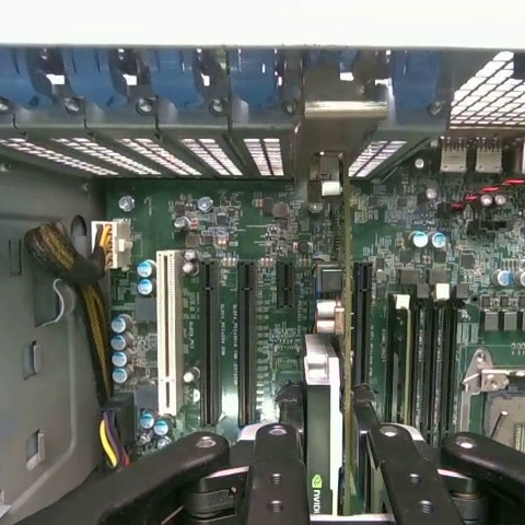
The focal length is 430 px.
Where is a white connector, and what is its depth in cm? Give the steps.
Position in the image: (167, 259)
Edges: (170, 251), (170, 413)
Span in pixels = 413 − 251 = 162 px
Real span ≈ 8.5 cm
Depth = focal length × real span ÷ span in pixels = 430 × 8.5 ÷ 162 = 22.6 cm
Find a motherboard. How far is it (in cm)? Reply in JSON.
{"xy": [487, 323], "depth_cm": 22.9}
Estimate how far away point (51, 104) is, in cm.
11.7
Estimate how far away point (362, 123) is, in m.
0.121
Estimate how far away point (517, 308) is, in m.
0.235
